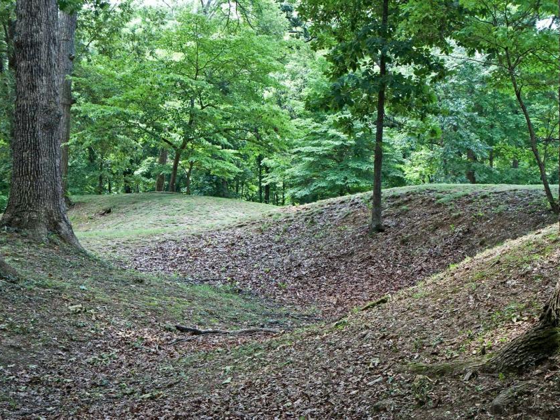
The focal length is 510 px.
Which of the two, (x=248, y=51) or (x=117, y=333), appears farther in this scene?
(x=248, y=51)

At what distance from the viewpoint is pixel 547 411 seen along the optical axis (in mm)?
3097

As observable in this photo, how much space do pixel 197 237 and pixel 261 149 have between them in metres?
8.11

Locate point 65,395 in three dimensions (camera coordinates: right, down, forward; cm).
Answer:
(-229, 198, 567)

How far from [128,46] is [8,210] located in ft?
59.9

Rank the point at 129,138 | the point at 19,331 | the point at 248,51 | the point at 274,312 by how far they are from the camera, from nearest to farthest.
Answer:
the point at 19,331 < the point at 274,312 < the point at 248,51 < the point at 129,138

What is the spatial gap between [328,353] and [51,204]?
7.30 metres

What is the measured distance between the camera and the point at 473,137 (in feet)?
66.5

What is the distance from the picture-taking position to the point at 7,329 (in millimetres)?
6506

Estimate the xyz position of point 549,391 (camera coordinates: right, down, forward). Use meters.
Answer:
(1.74, 1.17, 3.22)

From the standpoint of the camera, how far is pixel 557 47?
28.9 feet

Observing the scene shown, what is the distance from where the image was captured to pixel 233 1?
36.3 feet

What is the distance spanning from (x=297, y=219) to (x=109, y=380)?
10.3 metres

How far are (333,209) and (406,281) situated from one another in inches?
215

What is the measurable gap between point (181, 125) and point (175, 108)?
2.75ft

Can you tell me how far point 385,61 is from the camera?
12.4 meters

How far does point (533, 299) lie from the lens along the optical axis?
4.98 m

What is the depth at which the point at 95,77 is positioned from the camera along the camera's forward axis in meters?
22.8

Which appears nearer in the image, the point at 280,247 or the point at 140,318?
the point at 140,318

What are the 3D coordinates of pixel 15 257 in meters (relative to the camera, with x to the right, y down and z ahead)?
(-4.59, 0.83, 9.29)

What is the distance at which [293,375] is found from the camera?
5.43 m

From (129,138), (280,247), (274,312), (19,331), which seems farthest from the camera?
(129,138)

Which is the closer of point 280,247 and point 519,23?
point 519,23
